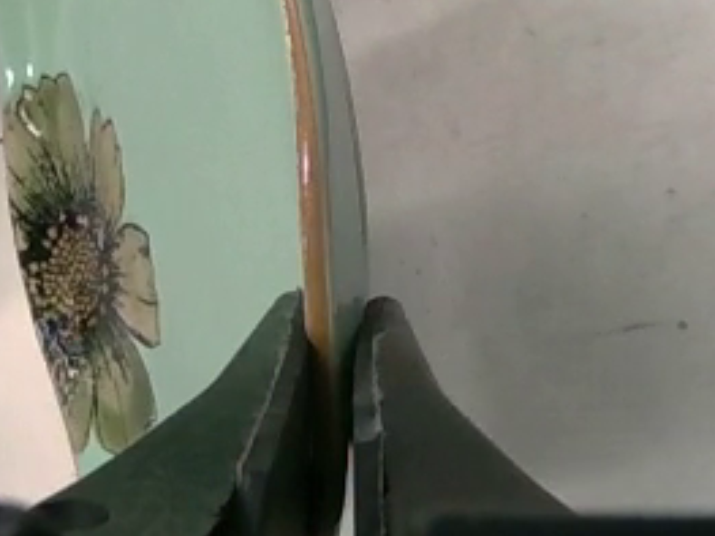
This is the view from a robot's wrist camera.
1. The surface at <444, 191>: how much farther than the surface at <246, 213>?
0.14 m
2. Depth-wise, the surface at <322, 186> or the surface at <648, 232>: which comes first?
The surface at <322, 186>
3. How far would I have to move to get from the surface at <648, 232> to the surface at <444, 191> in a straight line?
0.07 m
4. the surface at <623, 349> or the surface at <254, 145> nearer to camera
The surface at <254, 145>
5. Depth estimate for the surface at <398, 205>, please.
0.34 m
